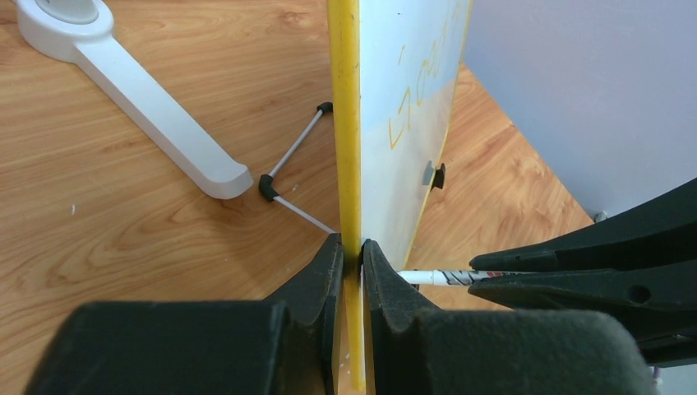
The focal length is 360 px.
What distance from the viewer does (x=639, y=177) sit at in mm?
657

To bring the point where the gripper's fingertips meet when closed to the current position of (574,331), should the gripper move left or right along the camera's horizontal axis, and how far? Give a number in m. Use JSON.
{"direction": "right", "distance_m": 0.021}

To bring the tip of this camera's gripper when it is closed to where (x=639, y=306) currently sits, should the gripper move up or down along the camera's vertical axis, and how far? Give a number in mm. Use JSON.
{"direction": "down", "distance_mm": 29}

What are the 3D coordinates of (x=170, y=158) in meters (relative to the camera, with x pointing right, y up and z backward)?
(-0.143, 0.033, -0.274)

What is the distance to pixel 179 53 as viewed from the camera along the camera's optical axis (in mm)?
329

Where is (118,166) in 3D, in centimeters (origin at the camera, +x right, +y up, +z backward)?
(-17.0, 2.5, -25.2)

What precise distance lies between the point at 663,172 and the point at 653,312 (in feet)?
2.08

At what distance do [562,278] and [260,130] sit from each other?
0.27m

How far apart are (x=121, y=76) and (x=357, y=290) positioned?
9.96 inches

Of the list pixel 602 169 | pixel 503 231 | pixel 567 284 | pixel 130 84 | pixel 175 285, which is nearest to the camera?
pixel 567 284

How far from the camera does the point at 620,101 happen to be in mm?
627

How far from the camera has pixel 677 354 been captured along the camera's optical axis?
172 millimetres

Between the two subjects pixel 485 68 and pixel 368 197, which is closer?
pixel 368 197

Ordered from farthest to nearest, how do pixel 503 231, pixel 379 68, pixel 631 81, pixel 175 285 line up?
1. pixel 631 81
2. pixel 503 231
3. pixel 175 285
4. pixel 379 68

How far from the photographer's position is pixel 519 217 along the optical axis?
1.723ft

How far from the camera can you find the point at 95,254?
0.22 meters

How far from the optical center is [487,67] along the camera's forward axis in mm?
732

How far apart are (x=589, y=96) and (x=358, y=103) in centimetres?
71.9

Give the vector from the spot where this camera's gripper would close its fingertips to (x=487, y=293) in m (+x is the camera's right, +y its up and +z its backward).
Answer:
(0.077, -0.034, -0.053)

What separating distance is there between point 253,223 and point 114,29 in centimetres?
20.9

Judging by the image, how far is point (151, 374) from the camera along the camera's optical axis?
3.0 cm

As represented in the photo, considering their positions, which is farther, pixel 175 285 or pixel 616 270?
pixel 175 285

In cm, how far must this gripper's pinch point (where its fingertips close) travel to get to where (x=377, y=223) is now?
1.7

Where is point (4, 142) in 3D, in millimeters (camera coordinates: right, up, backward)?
(-222, 37, -222)

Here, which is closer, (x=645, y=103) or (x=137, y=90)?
(x=137, y=90)

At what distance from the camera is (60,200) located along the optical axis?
223mm

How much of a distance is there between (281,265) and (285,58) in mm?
249
